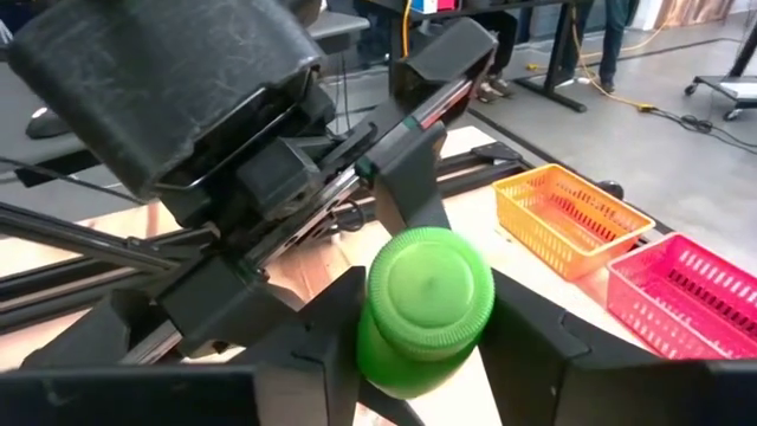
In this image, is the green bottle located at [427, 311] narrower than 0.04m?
yes
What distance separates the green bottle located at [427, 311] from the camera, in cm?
around 7.0cm
